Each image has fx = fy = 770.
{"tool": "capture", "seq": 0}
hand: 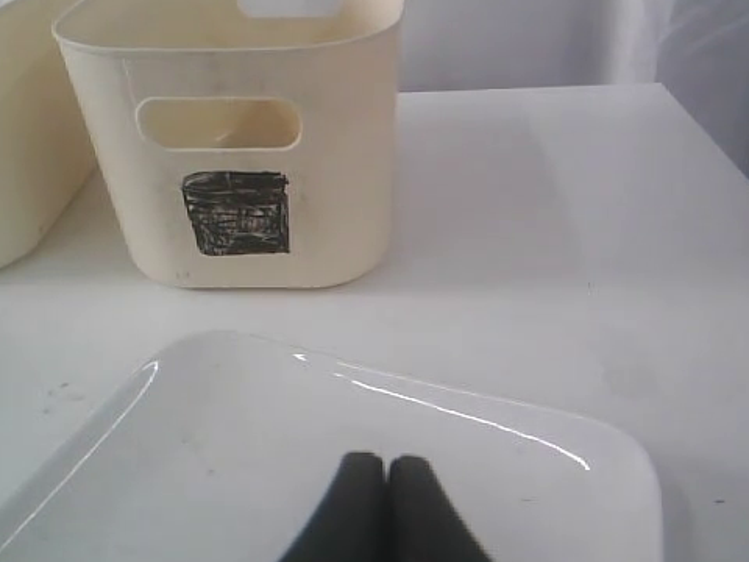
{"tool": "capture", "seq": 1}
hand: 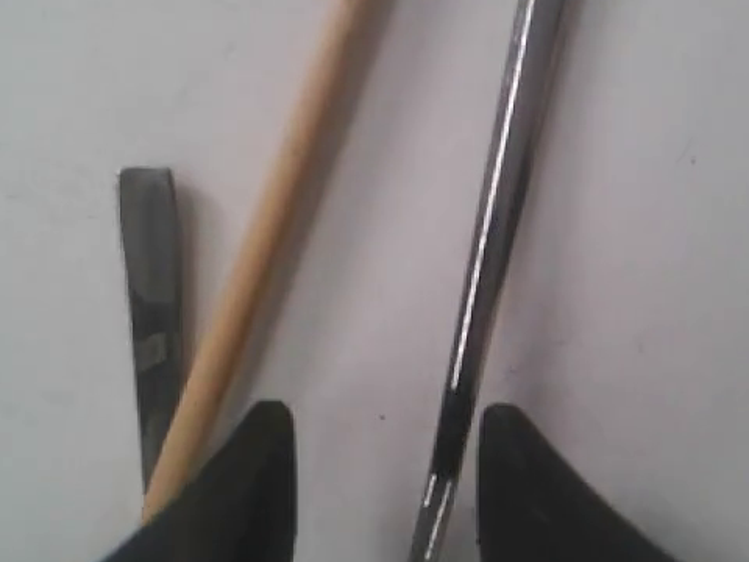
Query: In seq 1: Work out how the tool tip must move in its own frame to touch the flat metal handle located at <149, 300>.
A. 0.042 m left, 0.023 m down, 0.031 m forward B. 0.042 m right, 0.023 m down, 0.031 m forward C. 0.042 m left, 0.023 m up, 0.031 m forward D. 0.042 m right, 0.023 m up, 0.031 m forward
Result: C.
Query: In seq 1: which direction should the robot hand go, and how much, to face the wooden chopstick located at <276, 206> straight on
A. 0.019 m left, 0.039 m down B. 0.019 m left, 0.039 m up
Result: B.
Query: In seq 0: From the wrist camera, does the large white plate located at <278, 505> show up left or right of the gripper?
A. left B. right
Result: A.
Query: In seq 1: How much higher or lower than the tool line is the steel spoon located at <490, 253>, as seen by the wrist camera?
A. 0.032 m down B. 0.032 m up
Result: B.
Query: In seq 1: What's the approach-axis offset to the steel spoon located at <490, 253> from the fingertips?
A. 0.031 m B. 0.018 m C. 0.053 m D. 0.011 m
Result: A.
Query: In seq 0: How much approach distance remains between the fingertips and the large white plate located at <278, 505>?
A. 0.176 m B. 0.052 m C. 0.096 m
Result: A.
